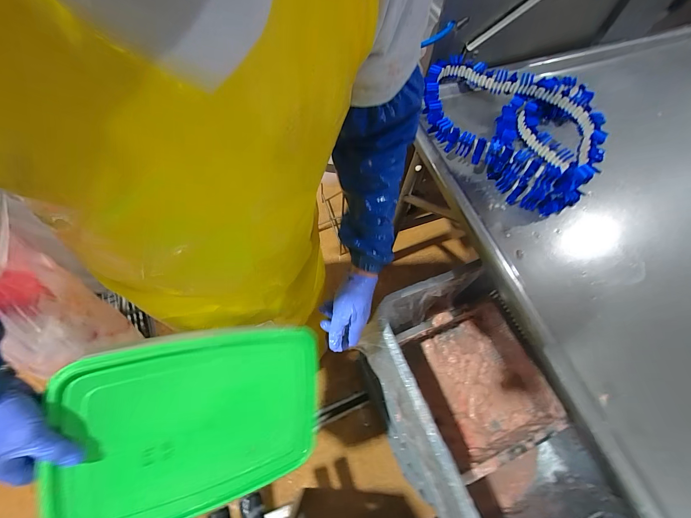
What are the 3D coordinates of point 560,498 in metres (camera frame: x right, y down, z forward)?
(0.452, 0.503, 0.651)

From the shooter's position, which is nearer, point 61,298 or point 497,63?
point 497,63

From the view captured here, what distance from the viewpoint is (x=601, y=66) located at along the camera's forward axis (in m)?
1.07

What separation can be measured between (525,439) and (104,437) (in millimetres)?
779

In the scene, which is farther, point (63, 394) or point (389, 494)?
point (389, 494)

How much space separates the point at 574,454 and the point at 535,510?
0.554 feet

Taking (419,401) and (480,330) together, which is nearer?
(419,401)

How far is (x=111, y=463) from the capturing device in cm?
39.9

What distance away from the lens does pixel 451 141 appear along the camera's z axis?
2.304ft

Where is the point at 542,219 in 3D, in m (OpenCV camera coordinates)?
(0.439, -0.088, 0.689)

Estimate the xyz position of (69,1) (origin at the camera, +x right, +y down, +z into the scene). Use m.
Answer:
(-0.119, -0.112, 0.134)

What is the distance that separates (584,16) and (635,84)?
31.8 cm

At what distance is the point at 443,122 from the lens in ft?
2.33

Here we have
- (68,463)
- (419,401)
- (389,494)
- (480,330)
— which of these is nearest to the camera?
(68,463)

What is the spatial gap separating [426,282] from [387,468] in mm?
862

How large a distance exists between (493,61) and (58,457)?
1.16m

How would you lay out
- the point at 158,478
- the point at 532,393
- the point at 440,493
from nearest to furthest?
the point at 158,478, the point at 440,493, the point at 532,393

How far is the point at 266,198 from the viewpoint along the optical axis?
0.31 m

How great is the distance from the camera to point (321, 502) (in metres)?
1.20

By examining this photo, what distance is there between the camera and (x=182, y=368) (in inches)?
18.44

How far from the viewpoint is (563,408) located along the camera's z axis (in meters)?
0.69

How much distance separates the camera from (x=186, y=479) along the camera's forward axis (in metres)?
0.45

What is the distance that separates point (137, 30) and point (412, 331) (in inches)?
28.83
